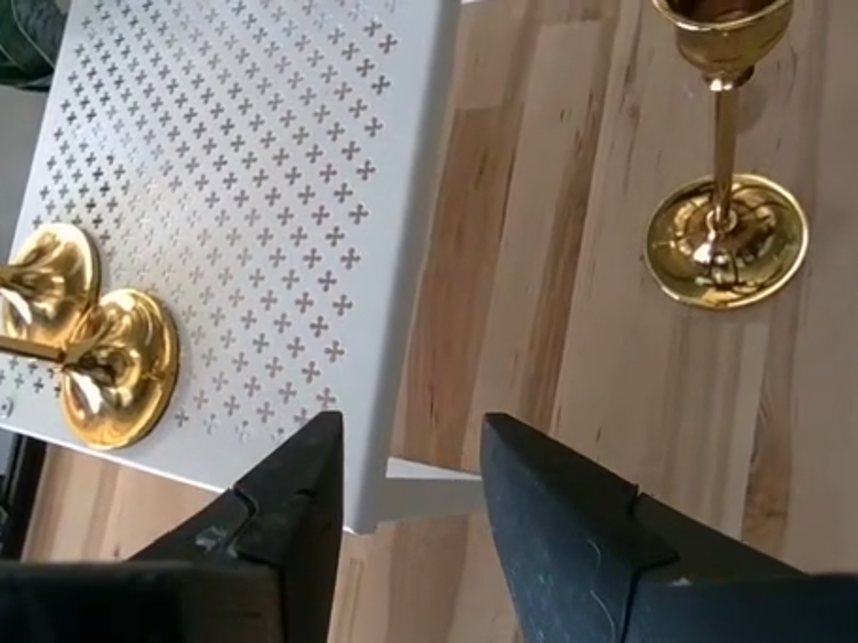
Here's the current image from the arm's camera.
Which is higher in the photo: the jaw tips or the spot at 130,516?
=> the jaw tips
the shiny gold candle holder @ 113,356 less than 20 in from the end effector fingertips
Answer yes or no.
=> yes
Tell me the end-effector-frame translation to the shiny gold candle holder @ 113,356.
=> left by 4.2 in, down by 1.3 in and forward by 5.2 in
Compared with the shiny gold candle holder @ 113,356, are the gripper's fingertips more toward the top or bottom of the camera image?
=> bottom
